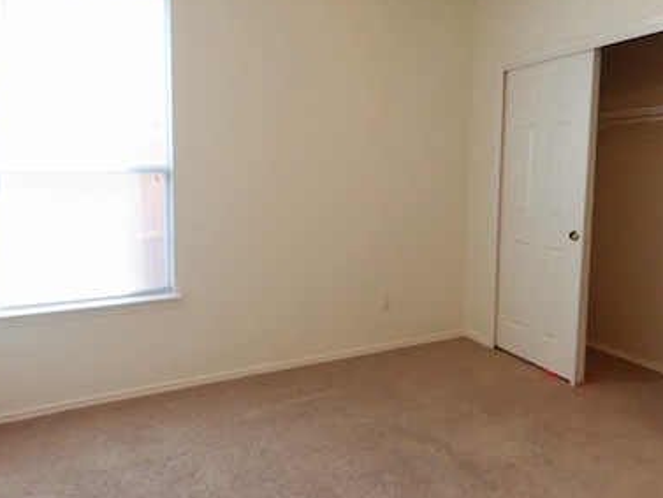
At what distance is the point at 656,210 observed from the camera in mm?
3392

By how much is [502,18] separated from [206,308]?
2967 millimetres

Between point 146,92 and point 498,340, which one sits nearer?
point 146,92

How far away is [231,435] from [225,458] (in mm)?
186

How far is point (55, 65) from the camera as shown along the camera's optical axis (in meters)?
2.21

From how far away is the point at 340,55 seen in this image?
118 inches

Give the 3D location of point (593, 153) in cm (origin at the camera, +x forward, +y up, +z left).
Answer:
(290, 62, -161)

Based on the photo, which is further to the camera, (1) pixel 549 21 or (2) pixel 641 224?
(2) pixel 641 224

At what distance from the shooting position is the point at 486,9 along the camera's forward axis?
340 cm

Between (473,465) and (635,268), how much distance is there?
222cm

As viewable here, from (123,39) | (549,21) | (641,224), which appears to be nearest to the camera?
(123,39)

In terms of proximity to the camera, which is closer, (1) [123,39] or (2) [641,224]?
(1) [123,39]

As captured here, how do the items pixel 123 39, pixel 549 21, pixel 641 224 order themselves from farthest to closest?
1. pixel 641 224
2. pixel 549 21
3. pixel 123 39

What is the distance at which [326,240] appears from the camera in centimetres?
319

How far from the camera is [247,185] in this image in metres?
2.83

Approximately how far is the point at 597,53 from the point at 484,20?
990 mm

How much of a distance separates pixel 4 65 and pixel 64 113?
1.19 ft

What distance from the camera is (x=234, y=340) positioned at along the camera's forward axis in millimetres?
2975

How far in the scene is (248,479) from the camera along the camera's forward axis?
2.07 meters

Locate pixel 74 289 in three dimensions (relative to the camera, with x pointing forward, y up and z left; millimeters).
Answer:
(2486, -221, 1498)

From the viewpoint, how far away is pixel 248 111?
9.00ft

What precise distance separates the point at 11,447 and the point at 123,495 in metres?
0.75

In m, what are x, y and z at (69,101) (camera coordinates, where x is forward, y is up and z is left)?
(2.27, 0.83, 1.46)
